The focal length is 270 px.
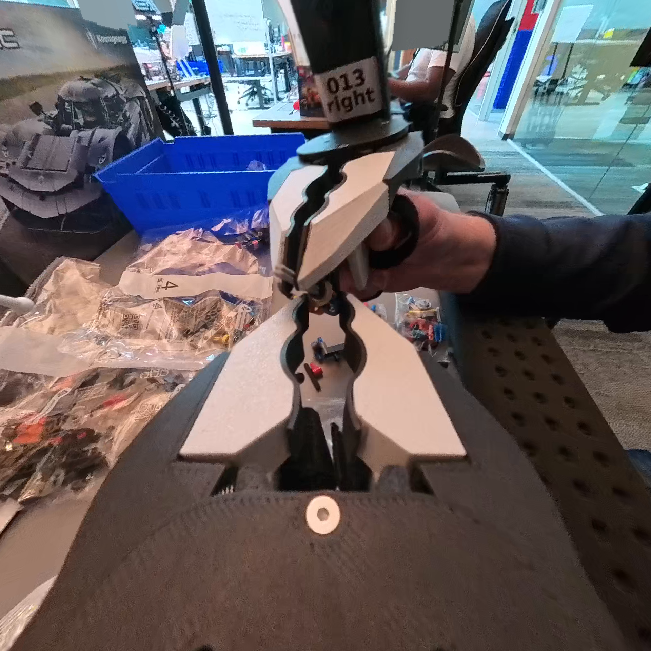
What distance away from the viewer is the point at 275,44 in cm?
427.8

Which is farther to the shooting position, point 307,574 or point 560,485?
point 560,485

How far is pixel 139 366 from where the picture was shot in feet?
0.84

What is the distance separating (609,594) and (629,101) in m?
5.08

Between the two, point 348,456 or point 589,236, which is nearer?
point 348,456

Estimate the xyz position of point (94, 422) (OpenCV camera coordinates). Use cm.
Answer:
(-18.7, 7.9, 22.2)

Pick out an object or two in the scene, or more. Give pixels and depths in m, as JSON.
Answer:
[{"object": "table", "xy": [116, 257], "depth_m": 0.419}, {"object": "blue bin", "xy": [197, 183], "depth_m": 0.380}]

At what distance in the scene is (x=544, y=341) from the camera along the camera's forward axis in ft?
0.86

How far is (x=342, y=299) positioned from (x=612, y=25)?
491.8cm

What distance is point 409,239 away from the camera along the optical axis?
6.22 inches

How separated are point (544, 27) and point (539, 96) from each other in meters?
0.75

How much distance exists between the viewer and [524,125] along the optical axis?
11.130 feet

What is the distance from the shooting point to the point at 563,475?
180mm

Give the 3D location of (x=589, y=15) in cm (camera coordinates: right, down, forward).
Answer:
(265.0, -312.0, 274.5)

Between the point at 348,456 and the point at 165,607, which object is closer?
the point at 165,607

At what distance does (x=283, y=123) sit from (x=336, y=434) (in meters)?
1.60

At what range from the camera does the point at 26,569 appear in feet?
0.55

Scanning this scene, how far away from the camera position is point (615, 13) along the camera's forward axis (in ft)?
8.86
